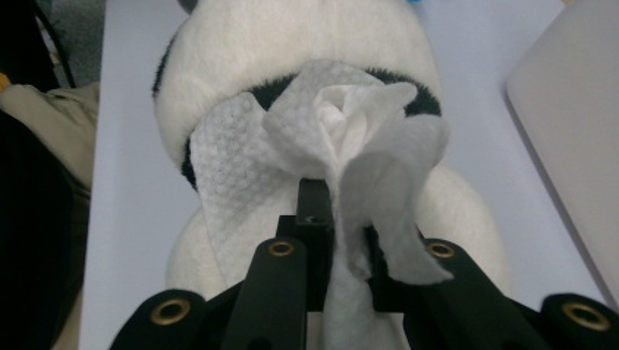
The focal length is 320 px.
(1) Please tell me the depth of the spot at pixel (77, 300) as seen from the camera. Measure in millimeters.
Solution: About 276 millimeters from the camera.
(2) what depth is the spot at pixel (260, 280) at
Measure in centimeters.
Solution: That's 6.2 centimeters.
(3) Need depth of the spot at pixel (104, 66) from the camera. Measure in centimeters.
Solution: It's roughly 24.9 centimeters from the lens.
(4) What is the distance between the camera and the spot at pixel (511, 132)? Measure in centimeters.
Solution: 27.7 centimeters.
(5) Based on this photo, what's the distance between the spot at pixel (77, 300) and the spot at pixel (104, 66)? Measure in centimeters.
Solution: 20.2 centimeters or so.
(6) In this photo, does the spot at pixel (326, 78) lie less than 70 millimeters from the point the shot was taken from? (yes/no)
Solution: no
